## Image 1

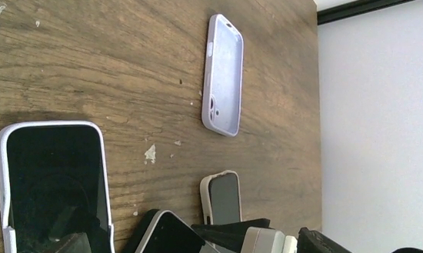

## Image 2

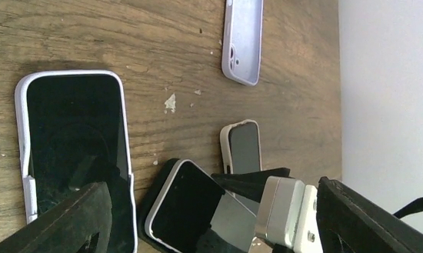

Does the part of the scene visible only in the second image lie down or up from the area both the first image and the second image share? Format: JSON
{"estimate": "down"}

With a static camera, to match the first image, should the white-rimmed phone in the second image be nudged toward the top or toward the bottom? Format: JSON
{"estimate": "toward the bottom"}

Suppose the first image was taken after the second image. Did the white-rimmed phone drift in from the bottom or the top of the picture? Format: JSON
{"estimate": "the top"}

